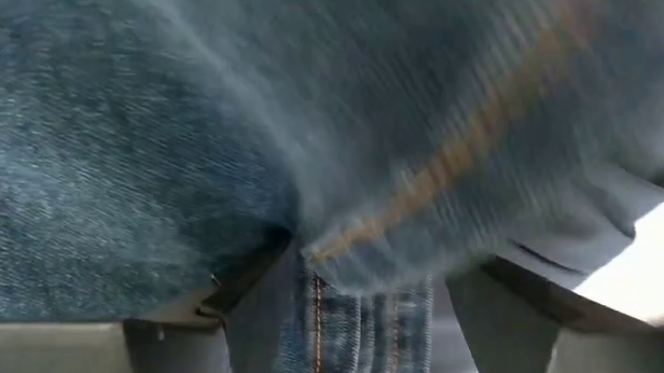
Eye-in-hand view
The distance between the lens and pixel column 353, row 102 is 8.6 cm.
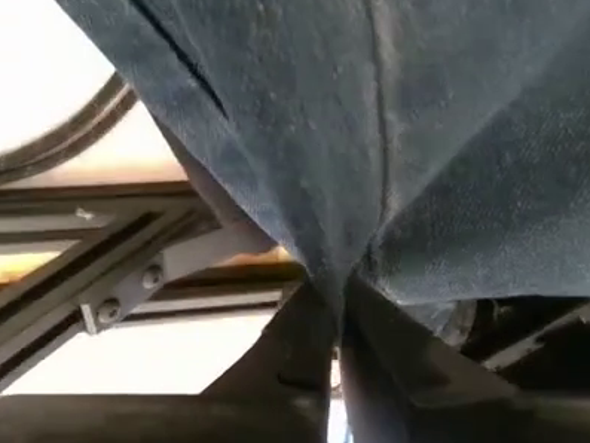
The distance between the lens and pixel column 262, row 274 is 23.9 cm.
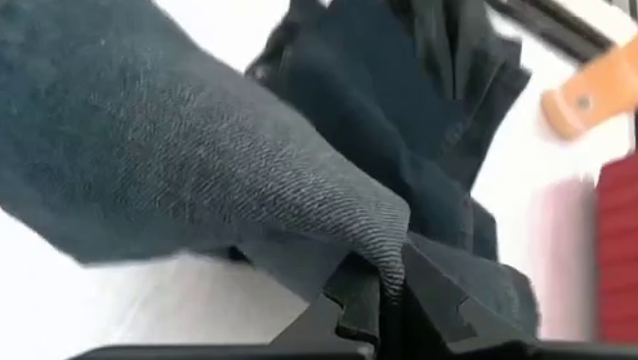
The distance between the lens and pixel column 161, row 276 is 33.1 cm.
